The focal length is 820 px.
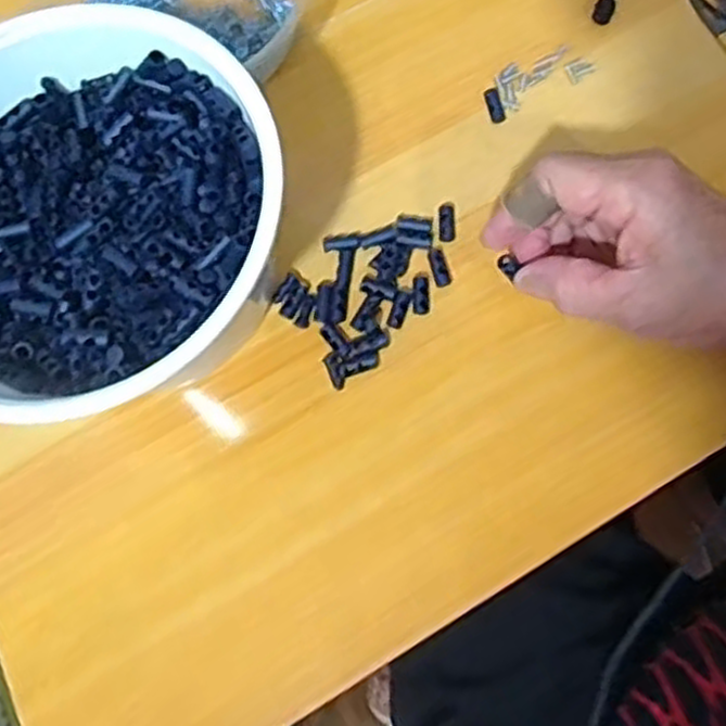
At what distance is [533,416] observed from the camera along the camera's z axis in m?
0.408

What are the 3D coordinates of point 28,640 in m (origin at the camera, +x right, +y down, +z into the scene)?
(-0.145, 0.114, 0.411)

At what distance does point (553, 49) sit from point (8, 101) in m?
0.279

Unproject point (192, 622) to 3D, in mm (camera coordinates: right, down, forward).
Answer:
(-73, 107, 404)

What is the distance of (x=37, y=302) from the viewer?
0.361m

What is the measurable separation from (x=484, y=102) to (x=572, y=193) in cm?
12.0

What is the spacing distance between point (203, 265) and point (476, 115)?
0.582ft

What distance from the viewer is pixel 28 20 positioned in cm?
33.7

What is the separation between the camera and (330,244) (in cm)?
41.9

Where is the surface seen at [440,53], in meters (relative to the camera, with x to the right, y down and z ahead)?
(0.043, -0.174, 0.433)

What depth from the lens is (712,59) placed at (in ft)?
1.376

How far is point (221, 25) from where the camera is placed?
44.2 centimetres

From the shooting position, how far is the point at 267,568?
0.400 meters

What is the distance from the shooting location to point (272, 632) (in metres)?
0.393

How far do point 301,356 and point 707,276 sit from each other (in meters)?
0.194

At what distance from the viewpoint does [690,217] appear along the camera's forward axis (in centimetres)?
31.1
